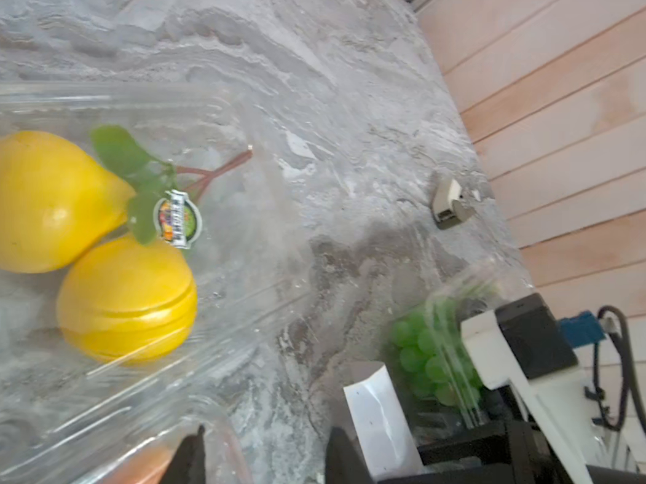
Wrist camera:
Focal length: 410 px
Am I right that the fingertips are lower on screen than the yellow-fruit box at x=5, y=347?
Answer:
Yep.
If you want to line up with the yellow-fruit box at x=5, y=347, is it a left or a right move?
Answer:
Left.
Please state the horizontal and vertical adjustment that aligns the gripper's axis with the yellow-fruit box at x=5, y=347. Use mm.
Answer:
Left 116 mm, then down 46 mm.
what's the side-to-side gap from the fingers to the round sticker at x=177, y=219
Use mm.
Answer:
Left 37 mm.
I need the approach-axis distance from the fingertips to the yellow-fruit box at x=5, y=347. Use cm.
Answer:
7.8 cm.
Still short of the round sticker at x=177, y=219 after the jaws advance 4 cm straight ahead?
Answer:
Yep.
